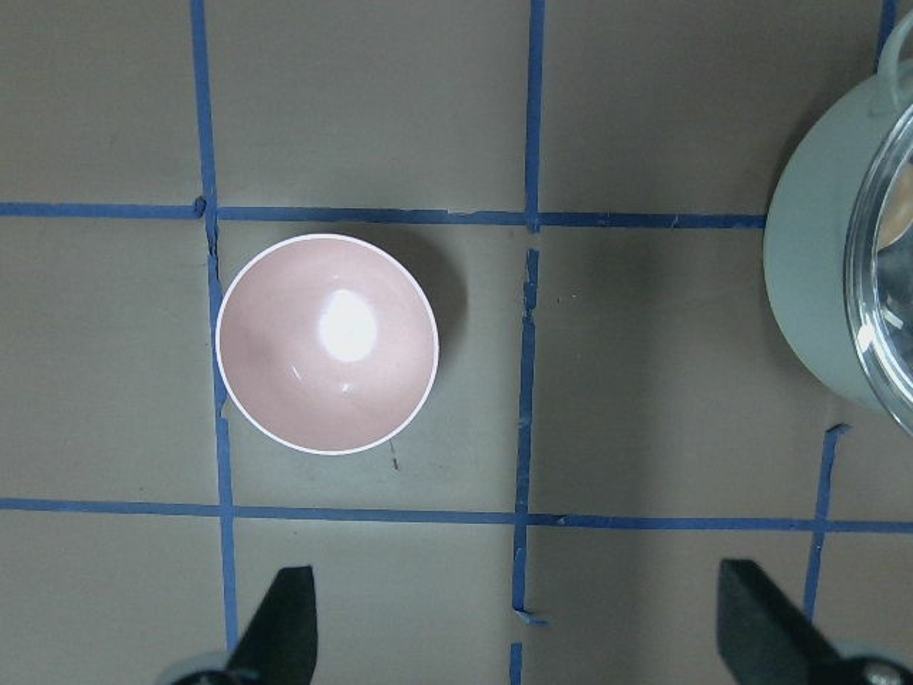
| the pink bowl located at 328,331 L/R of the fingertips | Left. |
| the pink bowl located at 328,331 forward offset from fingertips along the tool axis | 0.356 metres. |
